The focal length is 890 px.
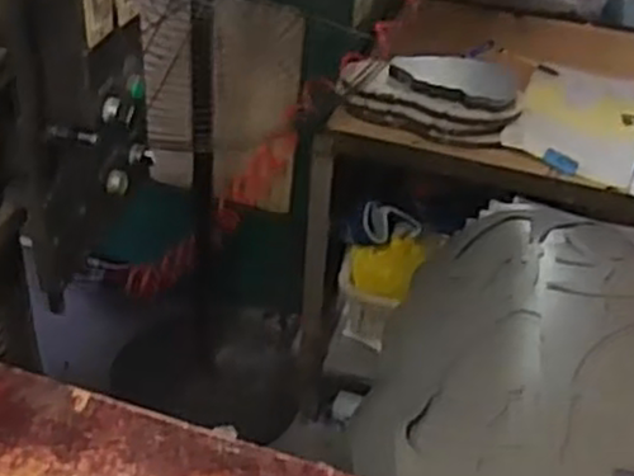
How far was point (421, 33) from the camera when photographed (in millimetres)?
1705

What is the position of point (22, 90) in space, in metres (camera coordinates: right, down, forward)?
(-0.287, -0.143, 0.842)

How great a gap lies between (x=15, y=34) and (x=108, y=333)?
1298mm

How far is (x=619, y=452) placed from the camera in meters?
0.809

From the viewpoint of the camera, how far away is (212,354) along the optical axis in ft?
6.395

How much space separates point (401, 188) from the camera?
1859 millimetres

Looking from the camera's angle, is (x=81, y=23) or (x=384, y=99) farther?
(x=384, y=99)

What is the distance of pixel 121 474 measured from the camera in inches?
26.02

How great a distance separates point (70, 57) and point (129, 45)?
12.5cm

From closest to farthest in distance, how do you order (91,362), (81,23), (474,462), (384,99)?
(474,462)
(81,23)
(384,99)
(91,362)

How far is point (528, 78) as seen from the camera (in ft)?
5.388

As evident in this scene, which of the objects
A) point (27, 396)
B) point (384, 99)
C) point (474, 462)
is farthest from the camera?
point (384, 99)

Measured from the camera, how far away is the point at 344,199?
6.251 feet

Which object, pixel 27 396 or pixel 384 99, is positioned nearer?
pixel 27 396

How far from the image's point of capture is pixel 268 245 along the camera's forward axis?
2.032 meters

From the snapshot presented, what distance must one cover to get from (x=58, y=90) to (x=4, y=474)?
0.420 meters

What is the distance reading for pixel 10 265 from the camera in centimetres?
97.0

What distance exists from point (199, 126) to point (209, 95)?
60 mm

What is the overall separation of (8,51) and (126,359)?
3.961 ft

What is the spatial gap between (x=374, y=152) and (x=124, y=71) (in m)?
0.915

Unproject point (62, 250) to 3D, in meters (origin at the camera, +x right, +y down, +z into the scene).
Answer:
(-0.291, 0.014, 0.989)

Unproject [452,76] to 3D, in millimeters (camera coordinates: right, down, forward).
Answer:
(223, -271, 1530)
